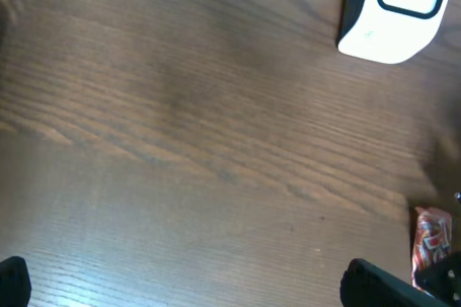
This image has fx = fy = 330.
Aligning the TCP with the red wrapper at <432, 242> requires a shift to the right.
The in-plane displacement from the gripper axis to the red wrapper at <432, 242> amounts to 29 centimeters to the right and 18 centimeters down.
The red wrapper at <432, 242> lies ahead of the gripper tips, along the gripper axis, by 23 centimeters.
